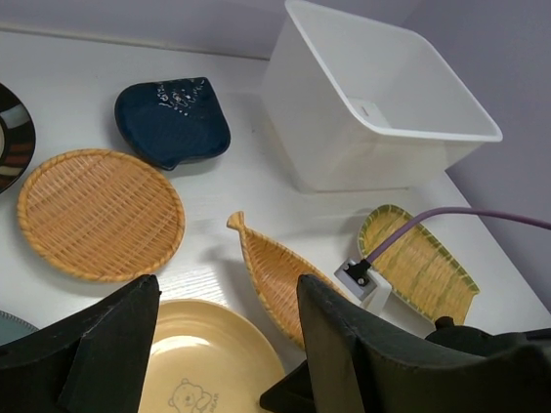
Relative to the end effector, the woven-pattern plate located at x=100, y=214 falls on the left.
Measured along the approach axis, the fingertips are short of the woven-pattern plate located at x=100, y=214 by 211 mm.
